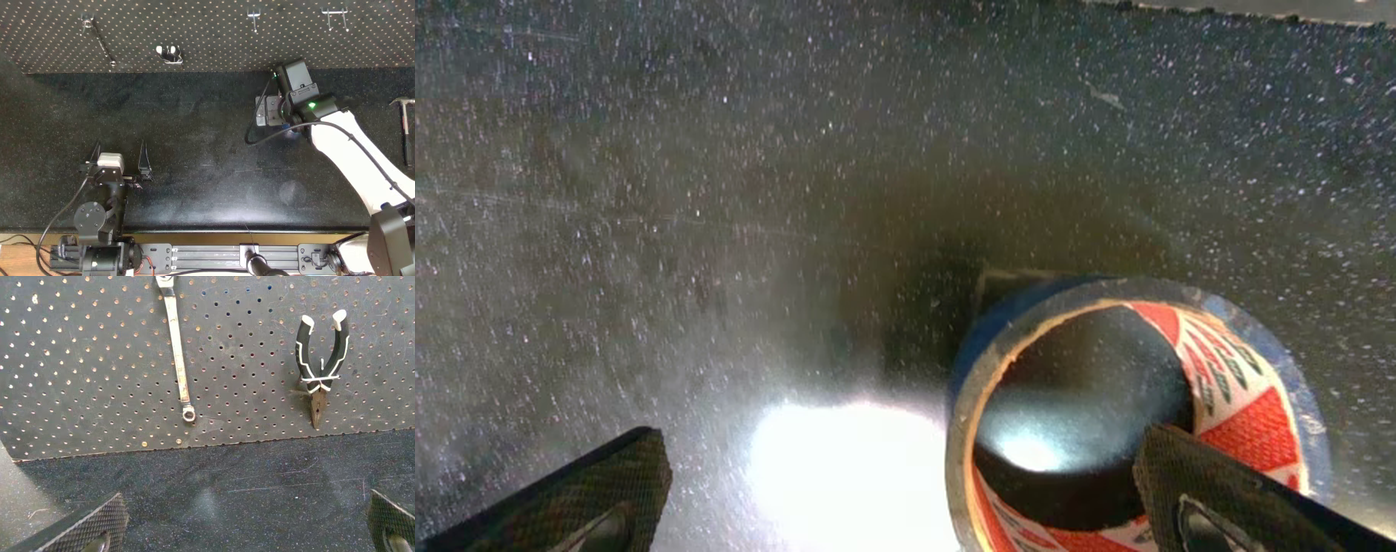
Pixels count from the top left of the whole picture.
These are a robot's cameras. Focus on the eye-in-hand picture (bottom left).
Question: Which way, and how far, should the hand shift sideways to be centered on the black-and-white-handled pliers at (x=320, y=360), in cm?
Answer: right: 8.9 centimetres

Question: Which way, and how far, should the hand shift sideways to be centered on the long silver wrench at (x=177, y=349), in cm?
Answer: left: 9.5 centimetres

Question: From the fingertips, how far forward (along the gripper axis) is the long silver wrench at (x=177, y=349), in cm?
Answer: 24.1 centimetres

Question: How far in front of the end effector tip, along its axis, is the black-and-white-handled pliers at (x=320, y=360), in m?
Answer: 0.262 metres

